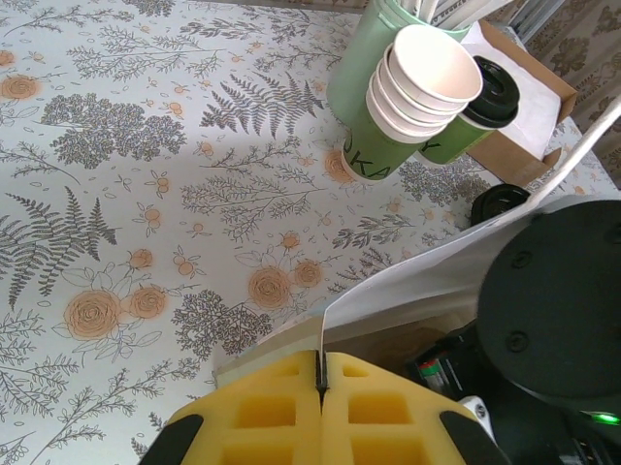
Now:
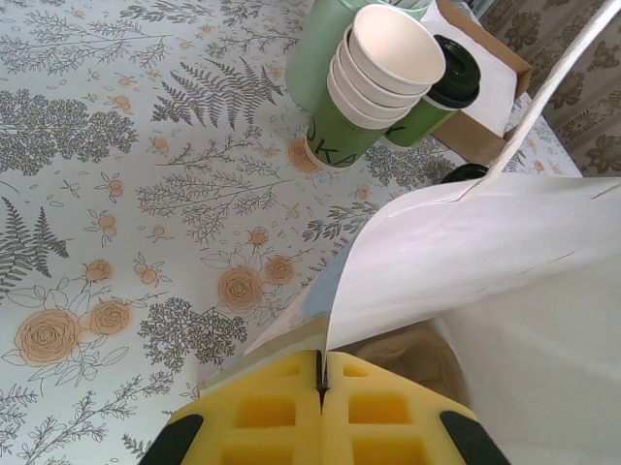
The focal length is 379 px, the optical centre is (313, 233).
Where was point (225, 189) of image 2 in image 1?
[262, 193]
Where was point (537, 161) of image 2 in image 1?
[578, 186]
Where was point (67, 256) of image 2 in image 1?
[115, 243]
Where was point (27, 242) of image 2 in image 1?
[82, 228]
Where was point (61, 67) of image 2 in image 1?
[125, 75]
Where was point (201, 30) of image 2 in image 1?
[251, 46]
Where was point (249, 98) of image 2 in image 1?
[291, 110]
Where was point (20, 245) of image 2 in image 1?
[76, 230]
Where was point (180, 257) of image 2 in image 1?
[216, 253]
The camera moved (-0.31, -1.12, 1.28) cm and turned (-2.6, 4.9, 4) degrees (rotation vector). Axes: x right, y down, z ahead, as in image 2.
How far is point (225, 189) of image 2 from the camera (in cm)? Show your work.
Same point in image 1: (262, 193)
Lens distortion: small
Corrected for the turn = (262, 193) rotated by (2.6, -4.9, -4) degrees = (225, 180)
Parallax in y = 180 - 189 = -9 px, too small to triangulate
Depth by eye: about 37.8 cm
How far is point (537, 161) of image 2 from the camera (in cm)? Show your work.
Same point in image 1: (578, 186)
Lens distortion: small
Corrected for the turn = (578, 186) rotated by (2.6, -4.9, -4) degrees = (530, 155)
Parallax in x = 530 - 537 = -7 px, too small to triangulate
Depth by eye: about 59.3 cm
